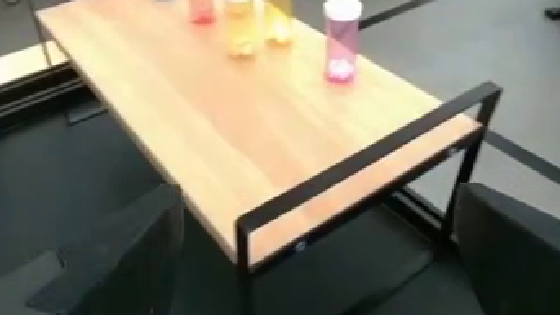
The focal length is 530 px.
what's the side-to-side gap from the fingers to the translucent pink bottle at 342,7
Reply in plain English. -> About 4.4 centimeters right.
Estimate the camera's range to the translucent pink bottle at 342,7. Reply in plain English. -> Looks like 38.6 centimeters.
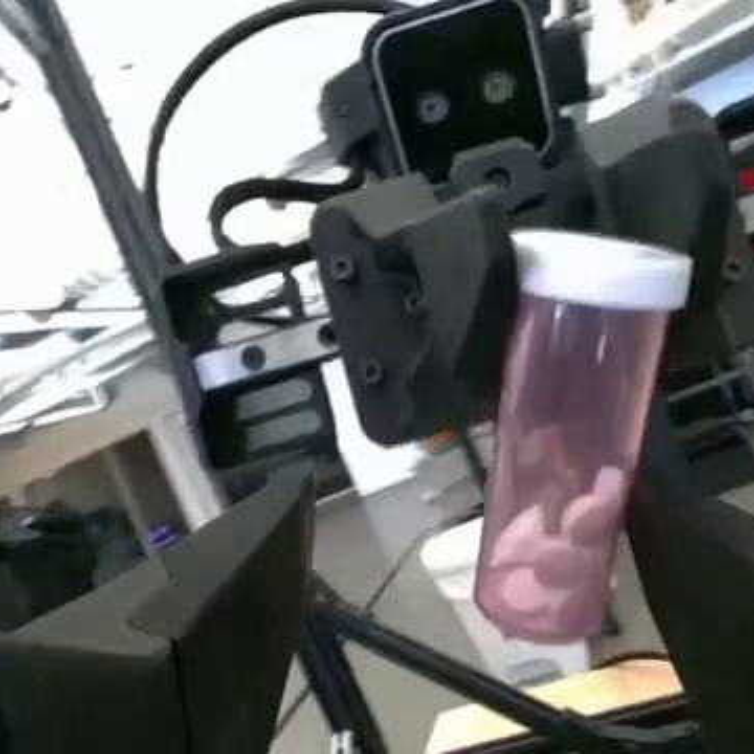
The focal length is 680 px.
what's the side-to-side gap from the fingers to the pink bottle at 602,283
Reply in plain English. -> About 1.7 centimeters right.
Estimate the camera's range to the pink bottle. Reply in plain English. -> Looks like 9.2 centimeters.
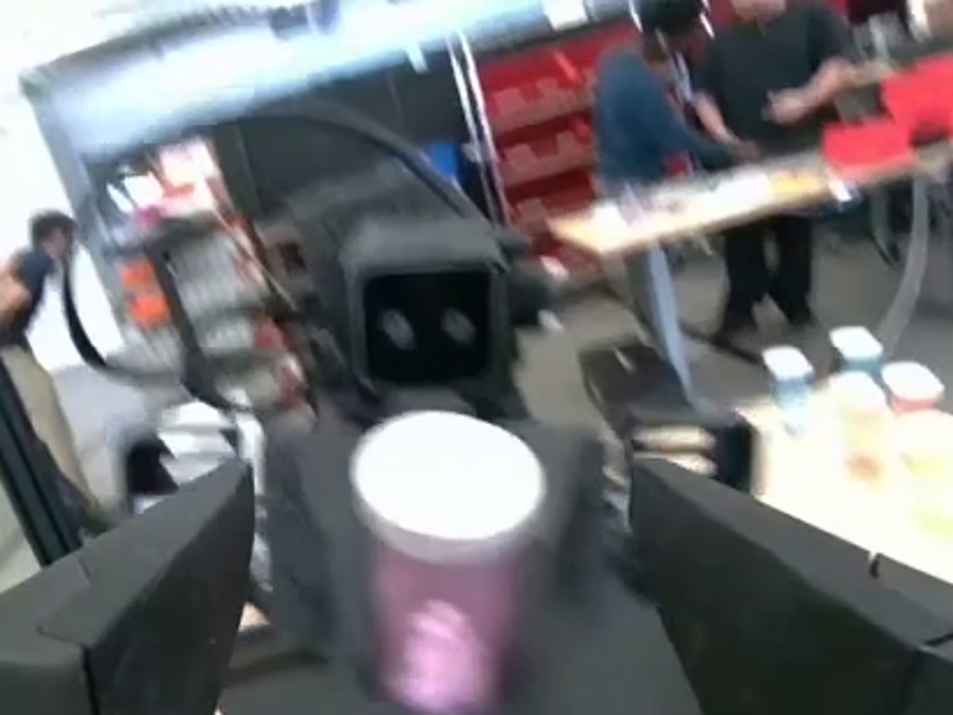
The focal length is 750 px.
Estimate the camera's range to the pink bottle at 445,473. Reply in plain English. -> Looks like 11.8 centimeters.
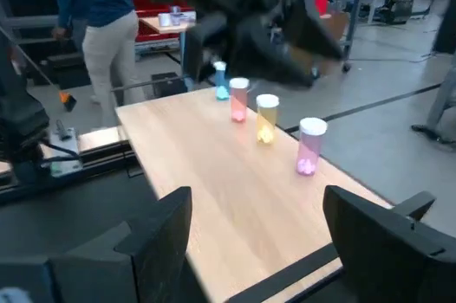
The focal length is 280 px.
Estimate the camera's range to the white cap at 312,125. Reply in plain English. -> Looks like 29.2 centimeters.
